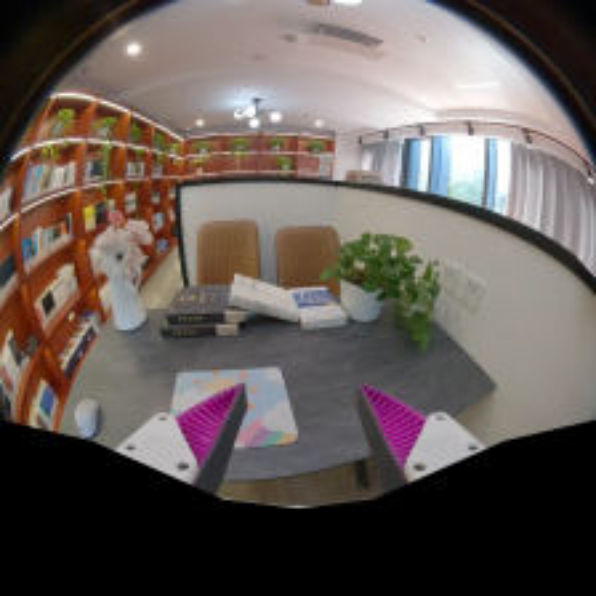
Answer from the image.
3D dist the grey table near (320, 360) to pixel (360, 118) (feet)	12
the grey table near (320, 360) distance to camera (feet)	2
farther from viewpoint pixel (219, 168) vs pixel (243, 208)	pixel (219, 168)
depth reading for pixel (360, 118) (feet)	9
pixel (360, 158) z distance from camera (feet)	13
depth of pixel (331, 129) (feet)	12
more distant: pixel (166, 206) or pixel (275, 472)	pixel (166, 206)
